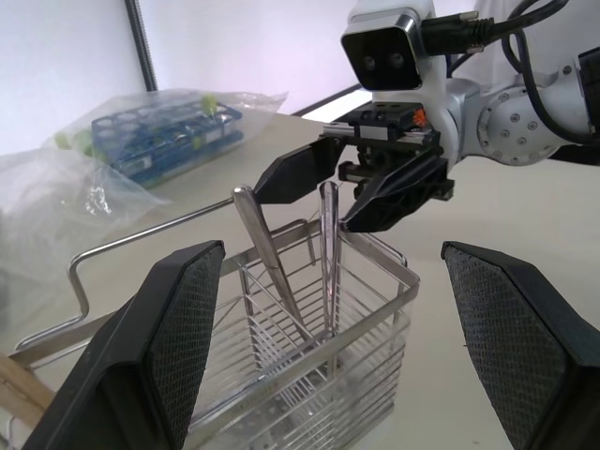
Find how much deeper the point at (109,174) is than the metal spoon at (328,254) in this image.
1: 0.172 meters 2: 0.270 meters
2
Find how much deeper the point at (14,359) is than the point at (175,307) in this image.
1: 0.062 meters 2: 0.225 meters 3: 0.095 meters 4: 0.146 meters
3
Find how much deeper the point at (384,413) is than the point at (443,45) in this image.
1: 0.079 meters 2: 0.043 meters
1
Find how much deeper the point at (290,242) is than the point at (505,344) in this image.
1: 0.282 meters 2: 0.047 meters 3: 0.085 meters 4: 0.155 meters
4
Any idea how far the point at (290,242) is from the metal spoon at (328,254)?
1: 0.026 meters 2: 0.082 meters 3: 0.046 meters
1
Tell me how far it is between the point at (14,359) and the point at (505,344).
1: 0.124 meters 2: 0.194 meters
2
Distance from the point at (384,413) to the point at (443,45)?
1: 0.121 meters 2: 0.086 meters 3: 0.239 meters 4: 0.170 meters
3
